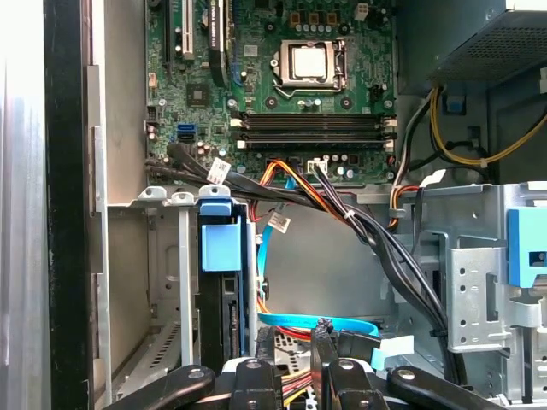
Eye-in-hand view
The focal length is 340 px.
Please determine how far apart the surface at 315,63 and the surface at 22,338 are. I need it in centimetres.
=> ~40.2 centimetres
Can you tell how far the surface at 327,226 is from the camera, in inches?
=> ~14.1 inches
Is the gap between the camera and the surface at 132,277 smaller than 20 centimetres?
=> No
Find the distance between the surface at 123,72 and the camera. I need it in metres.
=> ~0.273 metres
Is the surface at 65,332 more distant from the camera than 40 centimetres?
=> No
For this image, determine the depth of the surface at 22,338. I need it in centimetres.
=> ~33.6 centimetres
